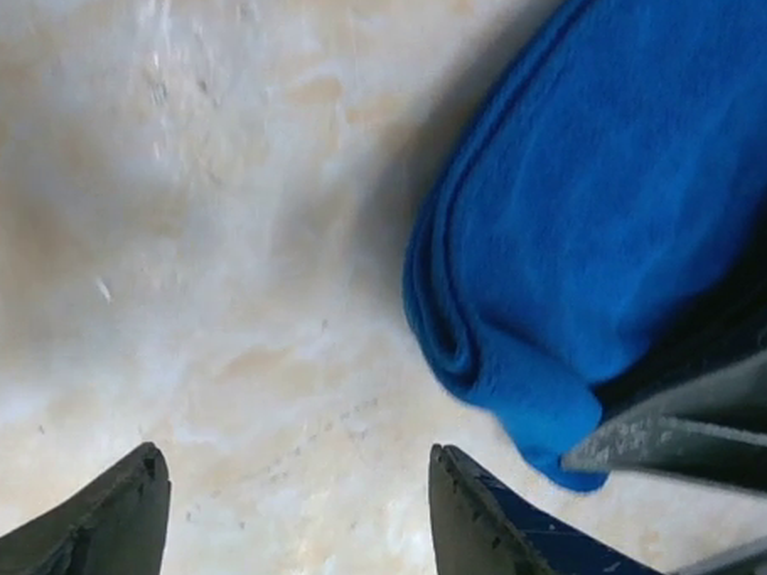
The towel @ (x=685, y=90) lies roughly 6.2 in from the fingertips.
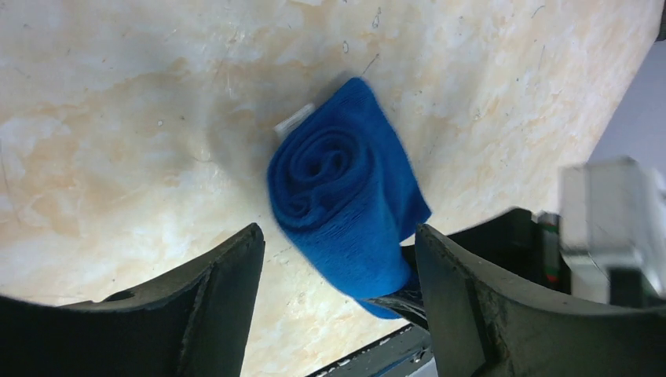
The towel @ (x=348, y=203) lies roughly 1.1 in from the fingertips.
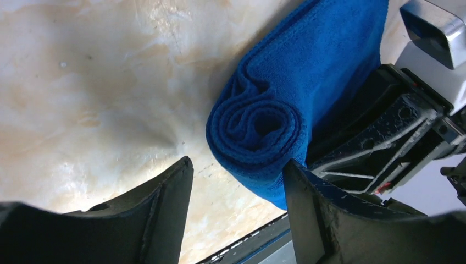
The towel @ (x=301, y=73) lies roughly 2.9 in from the fingertips.
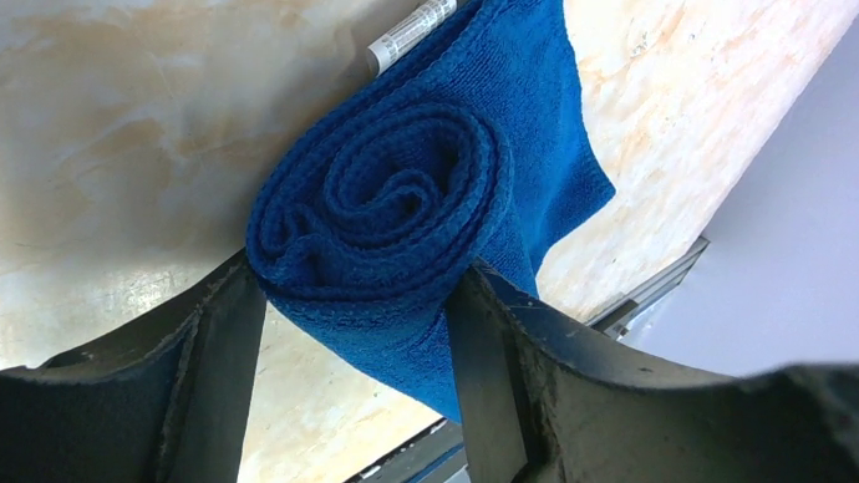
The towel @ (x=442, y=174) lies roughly 1.4 in from the fingertips.
